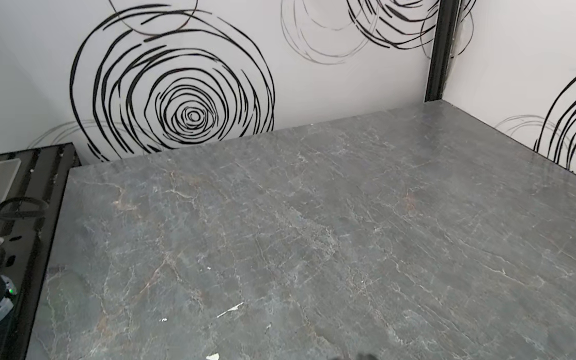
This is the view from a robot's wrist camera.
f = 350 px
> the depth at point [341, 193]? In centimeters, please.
It's about 47.9 centimeters away.
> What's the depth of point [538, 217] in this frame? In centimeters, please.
The depth is 41.1 centimeters.
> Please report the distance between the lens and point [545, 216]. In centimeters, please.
Approximately 41.2 centimeters.
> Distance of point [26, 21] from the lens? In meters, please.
Close to 0.535 meters.
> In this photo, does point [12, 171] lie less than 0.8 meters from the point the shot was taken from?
yes
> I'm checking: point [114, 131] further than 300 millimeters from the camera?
yes
